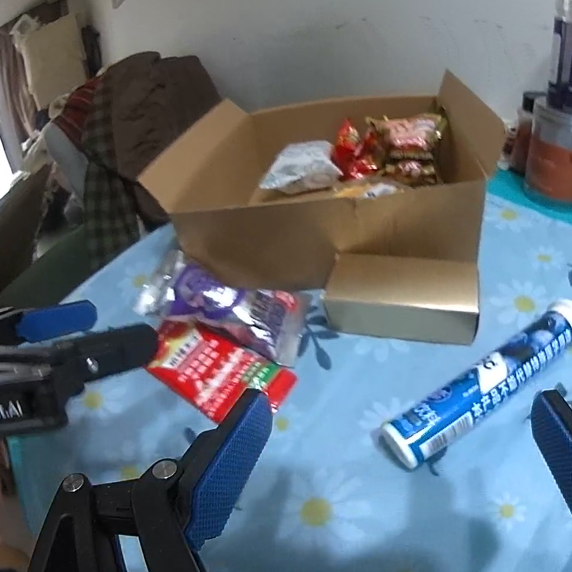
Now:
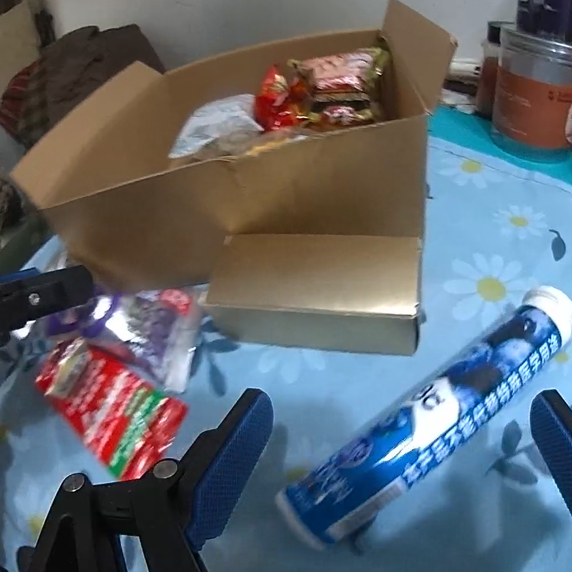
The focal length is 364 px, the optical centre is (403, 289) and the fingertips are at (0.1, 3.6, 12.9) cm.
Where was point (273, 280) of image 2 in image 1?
[375, 286]
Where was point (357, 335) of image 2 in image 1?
[433, 328]
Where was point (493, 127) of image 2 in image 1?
[525, 183]
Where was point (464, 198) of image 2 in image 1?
[503, 239]
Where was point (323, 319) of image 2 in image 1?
[413, 312]
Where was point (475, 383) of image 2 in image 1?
[517, 355]
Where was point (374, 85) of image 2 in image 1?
[435, 146]
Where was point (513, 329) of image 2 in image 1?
[540, 324]
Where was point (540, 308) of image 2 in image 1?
[559, 312]
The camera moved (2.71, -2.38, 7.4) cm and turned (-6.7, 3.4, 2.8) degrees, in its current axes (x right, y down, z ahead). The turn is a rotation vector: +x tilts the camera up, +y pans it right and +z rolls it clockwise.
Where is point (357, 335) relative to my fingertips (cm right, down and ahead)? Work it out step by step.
Match in image 1: (433, 328)
Lens distortion: small
Without the rotation = (433, 328) rotated by (6.7, -3.4, -2.8) degrees = (412, 284)
Shift in x = 412 - 357 = 55 px
Pixels from centre = 412 - 403 = 9 px
Depth = (focal length * move right - pixels from centre * move ahead) / shift = (364 * 2.71 - 9 * 7.4) / 55 = (986.44 - 66.6) / 55 = 919.84 / 55 = 16.7 cm
Right of the camera = (x - centre x) * depth / focal length = (357 - 403) * 16.7 / 364 = -2.1 cm
Down from the camera = (y - centre y) * depth / focal length = (335 - 289) * 16.7 / 364 = 2.1 cm
Offset = (right, down, depth) - fingertips = (-2.1, 2.1, 16.7) - (0.1, 3.6, 12.9) = (-2.2, -1.5, 3.8) cm
Is that point where the fingertips would close? no
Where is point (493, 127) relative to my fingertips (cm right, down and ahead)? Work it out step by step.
Match in image 1: (525, 183)
Lens distortion: too large to triangulate
Estimated depth: about 30.3 cm
Right of the camera: about 8.2 cm
Down from the camera: about -14.8 cm
Offset = (right, down, depth) - fingertips = (8.2, -14.8, 30.3) - (0.1, 3.6, 12.9) = (8.1, -18.4, 17.4) cm
Is that point where the fingertips would close? no
